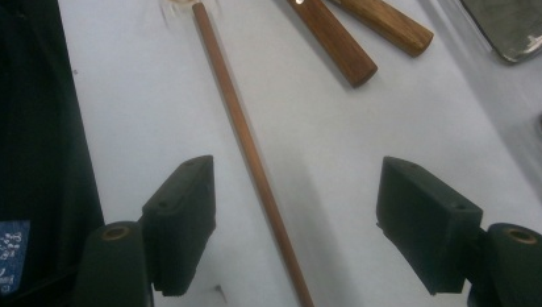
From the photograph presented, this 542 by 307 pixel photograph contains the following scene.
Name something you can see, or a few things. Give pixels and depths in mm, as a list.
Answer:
- slim brown stick [246, 146]: 157 mm

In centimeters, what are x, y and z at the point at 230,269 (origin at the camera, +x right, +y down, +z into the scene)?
(-2.0, 5.8, 14.2)

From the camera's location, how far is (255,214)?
0.149 meters

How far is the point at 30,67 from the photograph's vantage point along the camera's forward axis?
210 mm

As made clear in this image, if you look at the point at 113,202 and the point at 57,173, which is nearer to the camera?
the point at 113,202

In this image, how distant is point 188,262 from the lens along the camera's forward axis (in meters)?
0.074

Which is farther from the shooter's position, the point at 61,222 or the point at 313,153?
the point at 61,222

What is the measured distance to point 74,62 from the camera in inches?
6.68

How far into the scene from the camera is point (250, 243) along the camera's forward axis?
0.145 meters

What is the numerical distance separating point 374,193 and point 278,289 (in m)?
0.070

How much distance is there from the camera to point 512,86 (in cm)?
16.8

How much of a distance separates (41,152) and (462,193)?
26.1 cm

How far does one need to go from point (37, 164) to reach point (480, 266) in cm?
23.7

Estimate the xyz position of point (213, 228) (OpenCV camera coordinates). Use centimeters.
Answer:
(-2.0, 2.6, 9.7)

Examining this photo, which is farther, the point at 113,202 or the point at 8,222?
the point at 8,222

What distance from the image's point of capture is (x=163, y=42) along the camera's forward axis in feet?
0.571

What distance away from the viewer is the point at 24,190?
17.9cm

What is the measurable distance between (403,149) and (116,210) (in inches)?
6.21
